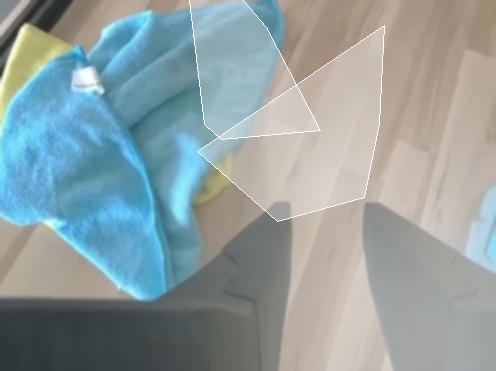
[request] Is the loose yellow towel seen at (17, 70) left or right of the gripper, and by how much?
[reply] 25.6 centimetres to the left
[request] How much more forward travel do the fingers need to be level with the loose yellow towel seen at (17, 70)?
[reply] 25.3 centimetres
